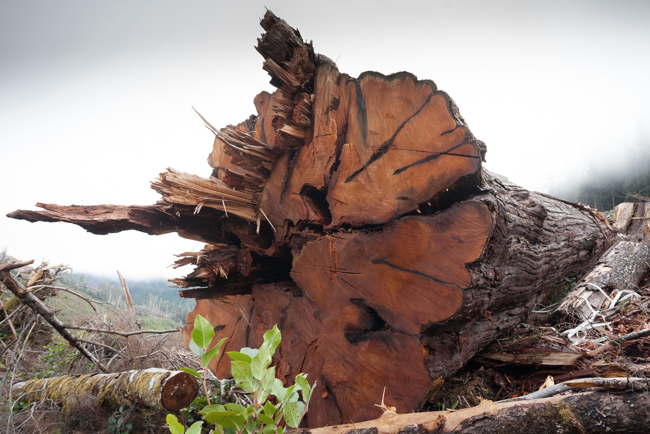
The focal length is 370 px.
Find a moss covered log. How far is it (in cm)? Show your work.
Location: (114, 388)
Opposite edges: (11, 389), (197, 388)
Apparent size = √((197 − 11)² + (389 − 388)²) = 186 px
Actual size ≈ 147.9 cm
Distance from the camera = focal length × actual size / apparent size = 370 × 147.9 / 186 = 294.2 cm
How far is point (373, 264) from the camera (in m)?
2.302
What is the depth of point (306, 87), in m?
2.562
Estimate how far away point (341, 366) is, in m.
2.434
